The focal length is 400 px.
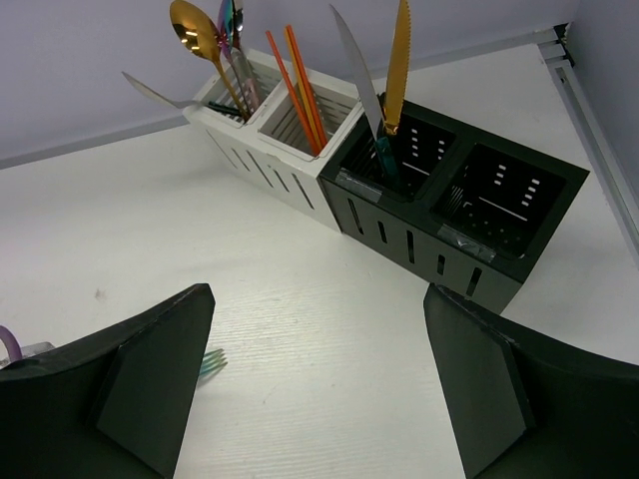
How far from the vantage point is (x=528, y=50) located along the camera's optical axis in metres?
0.511

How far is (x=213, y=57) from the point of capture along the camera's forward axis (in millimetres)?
421

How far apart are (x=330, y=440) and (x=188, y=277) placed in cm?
25.5

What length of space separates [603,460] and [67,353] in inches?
3.86

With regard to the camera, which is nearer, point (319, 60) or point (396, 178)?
point (396, 178)

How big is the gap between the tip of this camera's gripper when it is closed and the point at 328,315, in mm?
290

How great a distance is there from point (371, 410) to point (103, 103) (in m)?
0.576

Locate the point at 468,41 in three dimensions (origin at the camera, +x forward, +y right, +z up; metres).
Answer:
(0.543, 0.213, 0.274)

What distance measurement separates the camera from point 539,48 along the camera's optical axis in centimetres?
52.4

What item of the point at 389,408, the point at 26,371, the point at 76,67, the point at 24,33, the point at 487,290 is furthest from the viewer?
the point at 76,67

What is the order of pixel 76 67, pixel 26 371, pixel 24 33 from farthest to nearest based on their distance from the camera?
pixel 76 67 > pixel 24 33 > pixel 26 371

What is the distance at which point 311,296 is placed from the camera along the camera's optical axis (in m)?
0.445

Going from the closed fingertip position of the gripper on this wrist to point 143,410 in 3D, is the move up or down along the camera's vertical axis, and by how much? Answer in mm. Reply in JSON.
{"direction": "down", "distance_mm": 21}

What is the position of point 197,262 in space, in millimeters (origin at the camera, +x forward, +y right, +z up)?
(499, -151, -32)

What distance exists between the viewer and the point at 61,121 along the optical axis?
24.53 inches

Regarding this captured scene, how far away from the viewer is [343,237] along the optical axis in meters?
0.465

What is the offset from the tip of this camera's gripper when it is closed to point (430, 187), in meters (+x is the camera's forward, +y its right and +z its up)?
(0.172, 0.094, 0.062)

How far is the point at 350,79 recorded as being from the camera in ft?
1.884

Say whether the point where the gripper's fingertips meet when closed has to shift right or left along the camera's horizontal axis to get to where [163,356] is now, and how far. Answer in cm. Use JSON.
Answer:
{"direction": "left", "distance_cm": 4.1}

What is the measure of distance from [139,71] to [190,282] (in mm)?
311

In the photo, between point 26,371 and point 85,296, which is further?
point 85,296

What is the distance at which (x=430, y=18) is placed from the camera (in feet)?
1.671

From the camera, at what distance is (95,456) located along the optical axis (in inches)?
2.94

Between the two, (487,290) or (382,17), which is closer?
(487,290)

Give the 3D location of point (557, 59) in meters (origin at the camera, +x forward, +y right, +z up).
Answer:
(0.518, 0.322, 0.238)

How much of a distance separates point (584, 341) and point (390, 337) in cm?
17.9

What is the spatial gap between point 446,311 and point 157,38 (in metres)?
0.539
